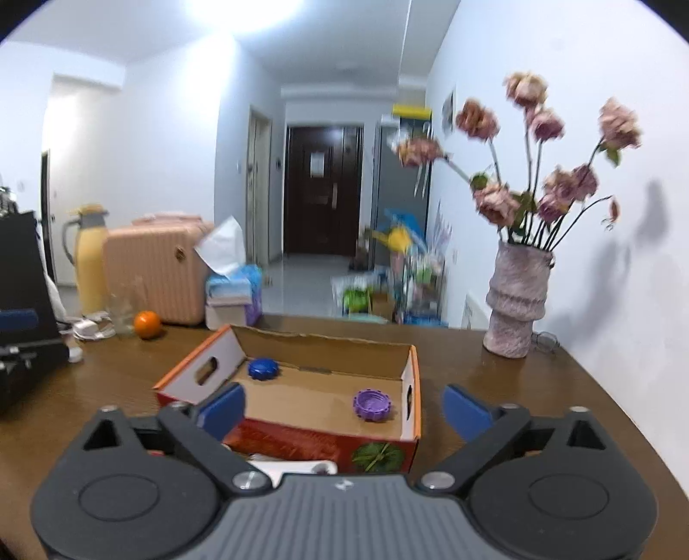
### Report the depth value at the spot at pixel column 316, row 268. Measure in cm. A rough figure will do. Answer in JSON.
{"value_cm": 449}

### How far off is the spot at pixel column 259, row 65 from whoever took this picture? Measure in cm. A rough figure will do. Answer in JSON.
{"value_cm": 288}

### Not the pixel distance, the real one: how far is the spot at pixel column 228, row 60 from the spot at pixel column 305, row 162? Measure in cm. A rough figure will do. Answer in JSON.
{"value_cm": 231}

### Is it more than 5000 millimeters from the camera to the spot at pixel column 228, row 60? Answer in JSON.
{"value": false}

